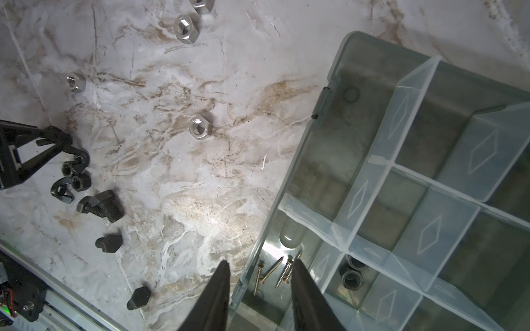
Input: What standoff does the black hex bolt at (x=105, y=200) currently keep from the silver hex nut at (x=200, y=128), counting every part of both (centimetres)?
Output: 14.6 centimetres
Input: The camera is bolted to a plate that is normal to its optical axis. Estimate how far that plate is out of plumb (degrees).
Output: 77 deg
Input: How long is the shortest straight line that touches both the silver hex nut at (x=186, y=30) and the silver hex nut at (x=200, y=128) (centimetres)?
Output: 8.1 centimetres
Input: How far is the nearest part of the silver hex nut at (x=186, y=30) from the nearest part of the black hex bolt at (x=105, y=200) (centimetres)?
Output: 20.5 centimetres
